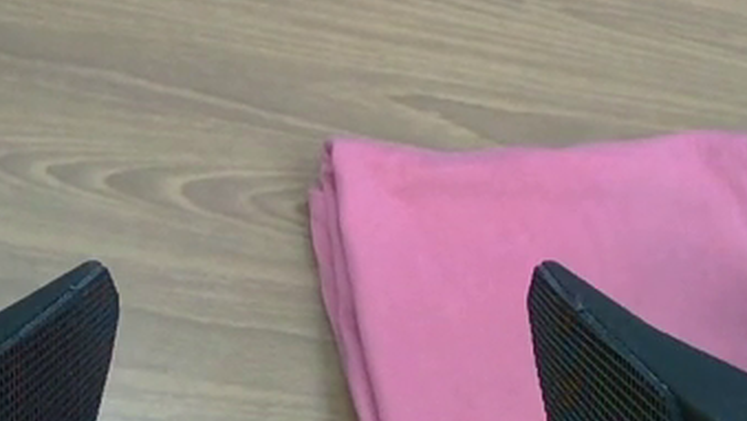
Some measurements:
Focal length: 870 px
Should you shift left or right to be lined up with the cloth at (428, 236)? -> Right
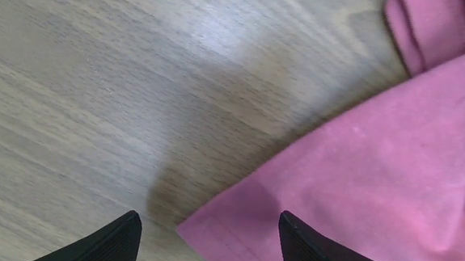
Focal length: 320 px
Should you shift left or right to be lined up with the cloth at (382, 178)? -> Right
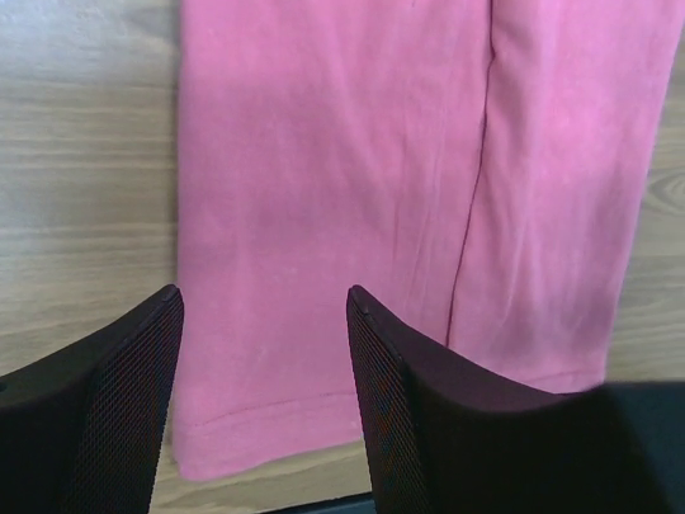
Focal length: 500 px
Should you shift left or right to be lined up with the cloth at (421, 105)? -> Right
